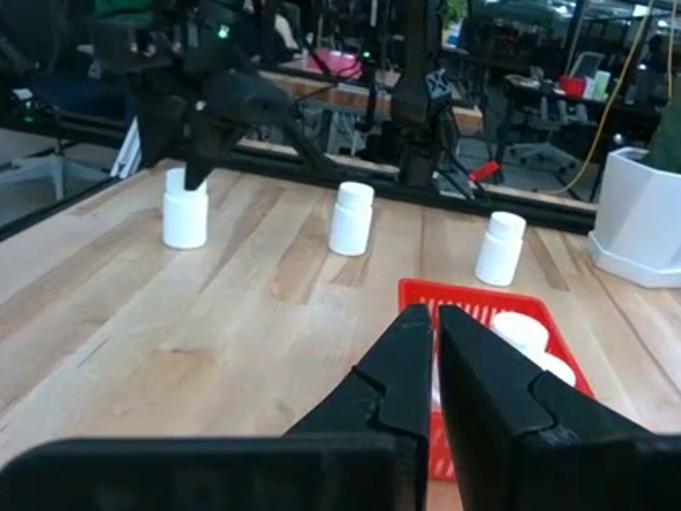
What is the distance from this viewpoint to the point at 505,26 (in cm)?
373.4

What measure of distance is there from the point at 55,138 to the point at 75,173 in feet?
6.98

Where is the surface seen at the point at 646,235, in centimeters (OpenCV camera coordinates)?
(35.0, -2.3, 56.8)

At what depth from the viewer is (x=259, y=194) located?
0.69 m

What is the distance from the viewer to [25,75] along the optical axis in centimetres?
78.8

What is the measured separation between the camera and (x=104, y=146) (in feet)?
2.63

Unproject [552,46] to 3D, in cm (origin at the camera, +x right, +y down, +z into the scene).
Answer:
(155.4, -153.8, 367.9)

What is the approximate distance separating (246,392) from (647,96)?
12.531 feet

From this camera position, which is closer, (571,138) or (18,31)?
(18,31)

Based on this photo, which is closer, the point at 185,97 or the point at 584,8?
the point at 185,97

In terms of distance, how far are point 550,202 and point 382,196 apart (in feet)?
0.84

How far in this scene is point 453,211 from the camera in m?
0.73

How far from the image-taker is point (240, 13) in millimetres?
430

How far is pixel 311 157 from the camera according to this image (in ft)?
2.47

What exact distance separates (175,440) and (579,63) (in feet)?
13.24

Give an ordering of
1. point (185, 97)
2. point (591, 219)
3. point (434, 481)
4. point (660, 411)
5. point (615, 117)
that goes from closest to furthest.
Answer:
point (434, 481), point (660, 411), point (185, 97), point (591, 219), point (615, 117)

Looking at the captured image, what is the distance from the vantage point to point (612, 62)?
11.414ft

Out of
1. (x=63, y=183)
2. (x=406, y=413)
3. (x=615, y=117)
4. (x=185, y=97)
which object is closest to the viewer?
(x=406, y=413)

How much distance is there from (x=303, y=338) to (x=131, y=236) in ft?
0.74

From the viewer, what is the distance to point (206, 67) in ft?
1.39

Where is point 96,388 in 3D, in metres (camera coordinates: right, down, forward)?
(-0.147, 0.081, 0.339)

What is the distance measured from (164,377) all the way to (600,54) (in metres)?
4.07

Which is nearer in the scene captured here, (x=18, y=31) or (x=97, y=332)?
(x=97, y=332)
